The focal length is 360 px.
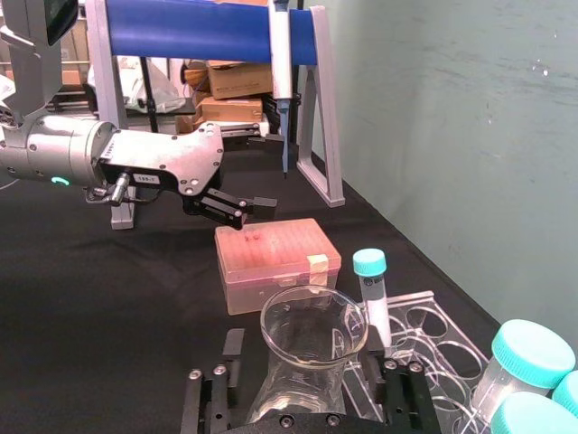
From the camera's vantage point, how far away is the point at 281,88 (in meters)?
0.463

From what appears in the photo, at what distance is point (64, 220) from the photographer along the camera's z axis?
47.3cm

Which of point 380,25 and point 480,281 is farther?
point 380,25

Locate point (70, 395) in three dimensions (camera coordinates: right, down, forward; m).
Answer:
(-0.165, 0.135, 0.268)

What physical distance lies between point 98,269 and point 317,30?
1.326 feet

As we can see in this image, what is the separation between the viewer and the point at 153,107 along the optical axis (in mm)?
1097

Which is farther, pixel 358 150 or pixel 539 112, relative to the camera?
pixel 358 150

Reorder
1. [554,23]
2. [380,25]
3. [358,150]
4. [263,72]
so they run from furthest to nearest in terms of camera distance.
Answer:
1. [263,72]
2. [358,150]
3. [380,25]
4. [554,23]

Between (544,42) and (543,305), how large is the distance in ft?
1.627

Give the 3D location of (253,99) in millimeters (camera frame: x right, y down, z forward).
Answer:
(-173, -599, 1787)

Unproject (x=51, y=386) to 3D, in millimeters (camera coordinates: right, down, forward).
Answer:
(-183, 131, 274)

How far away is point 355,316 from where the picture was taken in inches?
5.73

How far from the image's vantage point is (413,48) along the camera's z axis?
0.969 m

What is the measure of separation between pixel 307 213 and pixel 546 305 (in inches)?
21.10

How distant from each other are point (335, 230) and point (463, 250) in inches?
21.03

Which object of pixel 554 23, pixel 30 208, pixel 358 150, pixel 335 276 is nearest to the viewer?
pixel 335 276

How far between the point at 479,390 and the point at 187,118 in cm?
205.8

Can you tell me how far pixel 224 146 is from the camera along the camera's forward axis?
12.90 inches

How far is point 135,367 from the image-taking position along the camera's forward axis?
11.51 inches

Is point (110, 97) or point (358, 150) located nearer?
point (110, 97)

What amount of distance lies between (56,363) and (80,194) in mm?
310

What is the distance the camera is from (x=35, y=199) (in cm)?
51.5

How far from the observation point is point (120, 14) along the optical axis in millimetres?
397
